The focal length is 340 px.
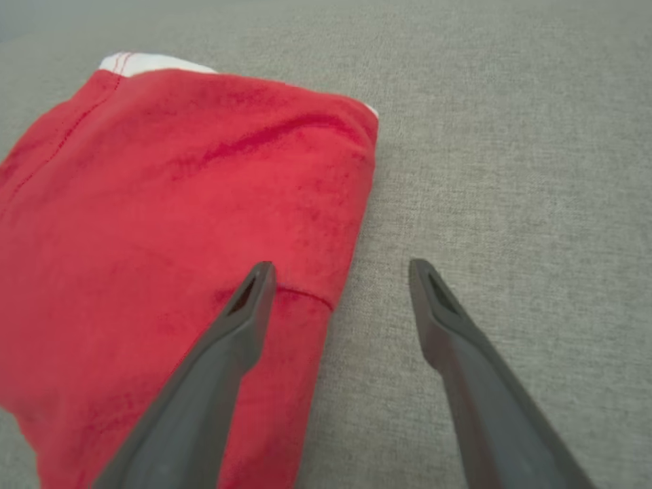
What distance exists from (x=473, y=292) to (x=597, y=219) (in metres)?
0.061

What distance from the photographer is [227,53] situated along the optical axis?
9.41 inches

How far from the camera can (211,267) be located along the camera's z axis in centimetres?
11.3

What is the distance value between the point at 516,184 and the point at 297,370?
0.122m

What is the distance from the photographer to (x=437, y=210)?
14.7 centimetres

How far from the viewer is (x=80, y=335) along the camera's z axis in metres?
0.108

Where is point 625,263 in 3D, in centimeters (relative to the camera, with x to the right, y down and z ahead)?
(11.5, 0.7, 12.4)

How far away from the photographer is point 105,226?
0.121 meters

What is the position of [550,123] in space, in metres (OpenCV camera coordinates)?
(0.109, -0.059, 0.159)

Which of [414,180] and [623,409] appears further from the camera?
[414,180]

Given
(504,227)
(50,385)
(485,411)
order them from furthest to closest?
(504,227) → (50,385) → (485,411)

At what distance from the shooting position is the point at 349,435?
117 mm

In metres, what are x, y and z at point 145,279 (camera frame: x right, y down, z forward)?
(-0.061, 0.012, 0.113)

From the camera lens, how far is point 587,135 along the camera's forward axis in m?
0.152

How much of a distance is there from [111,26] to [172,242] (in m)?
0.319

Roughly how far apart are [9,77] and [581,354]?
467 mm

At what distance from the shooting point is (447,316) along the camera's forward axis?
82mm

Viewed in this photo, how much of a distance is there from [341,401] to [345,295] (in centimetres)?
4.0

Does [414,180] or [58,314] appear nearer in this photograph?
[58,314]

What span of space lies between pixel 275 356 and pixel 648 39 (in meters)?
0.265

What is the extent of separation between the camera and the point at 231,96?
124 millimetres

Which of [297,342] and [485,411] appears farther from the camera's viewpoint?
[297,342]

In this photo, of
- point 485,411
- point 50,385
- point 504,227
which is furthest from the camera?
point 504,227
